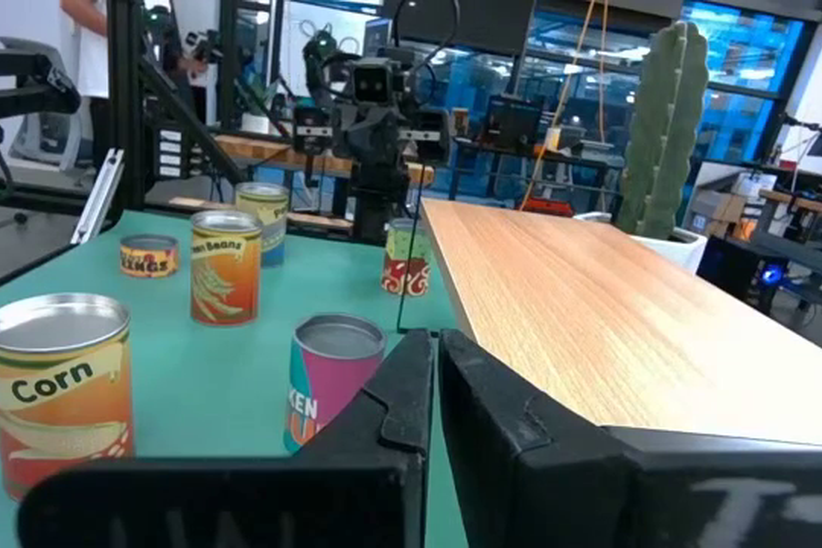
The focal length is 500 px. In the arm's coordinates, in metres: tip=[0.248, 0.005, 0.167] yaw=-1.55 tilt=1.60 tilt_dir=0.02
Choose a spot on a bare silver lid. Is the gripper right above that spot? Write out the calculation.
Bare silver lid: pixel (60, 321)
Spot straight below the gripper: (418, 479)
Error right in the image ≈ -0.181 m
Error up in the image ≈ 0.144 m
Image right, in the arm's axes = (cos(yaw), sin(yaw)) = (cos(-1.55), sin(-1.55)) = (0.021, -1.000)
Image up, in the arm's axes = (-sin(yaw), cos(yaw)) = (1.000, 0.021)
Move = error right * image right + error up * image up = -0.181 * (0.021, -1.000) + 0.144 * (1.000, 0.021) = (0.140, 0.184) m
New position = tip + move = (0.248, 0.005) + (0.140, 0.184) = (0.388, 0.189) m
Length of the move = sqrt(0.140^2 + 0.184^2) = 0.231 m
Lined up (within 0.02 m)? 0.231 >= 0.02, so no
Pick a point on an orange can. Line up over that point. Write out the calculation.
Orange can: pixel (226, 244)
Spot straight below the gripper: (418, 479)
Error right in the image ≈ -0.154 m
Error up in the image ≈ 0.339 m
Image right, in the arm's axes = (cos(yaw), sin(yaw)) = (cos(-1.55), sin(-1.55)) = (0.021, -1.000)
Image up, in the arm's axes = (-sin(yaw), cos(yaw)) = (1.000, 0.021)
Move = error right * image right + error up * image up = -0.154 * (0.021, -1.000) + 0.339 * (1.000, 0.021) = (0.336, 0.161) m
New position = tip + move = (0.248, 0.005) + (0.336, 0.161) = (0.584, 0.166) m
Length of the move = sqrt(0.336^2 + 0.161^2) = 0.373 m
Already lined up (within 0.02 m)? 0.373 >= 0.02, so no
